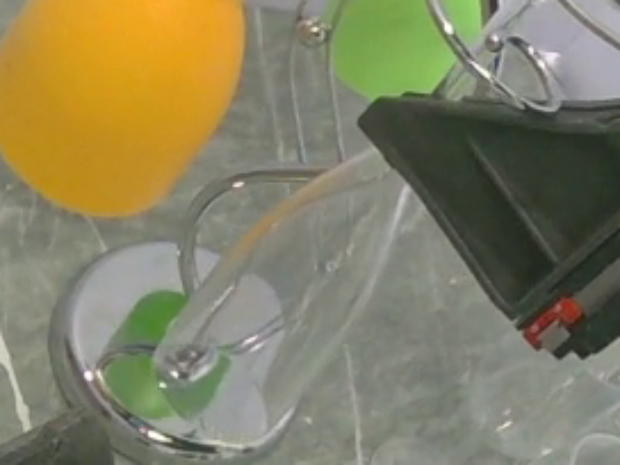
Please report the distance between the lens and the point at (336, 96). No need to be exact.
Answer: approx. 31 inches
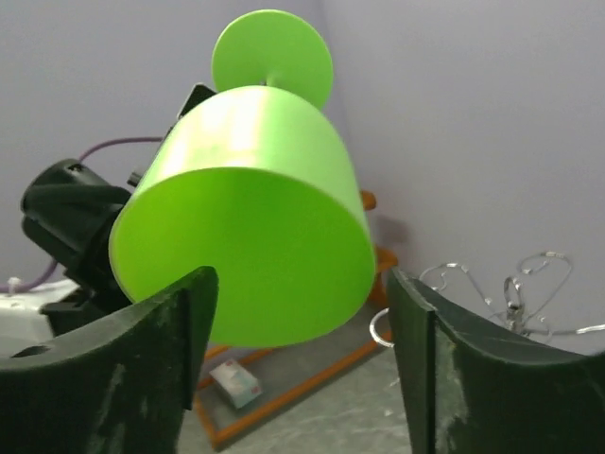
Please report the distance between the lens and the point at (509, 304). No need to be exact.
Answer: approx. 14 inches
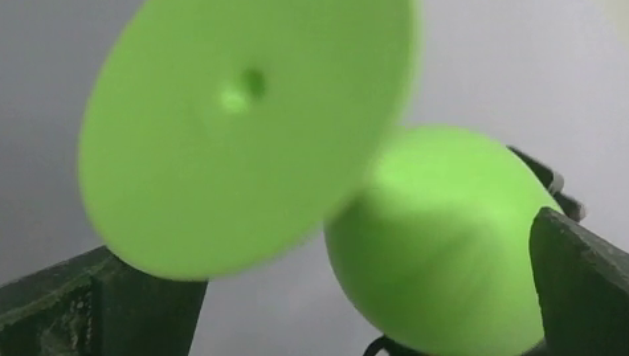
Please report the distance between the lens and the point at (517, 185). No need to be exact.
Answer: approx. 7 inches
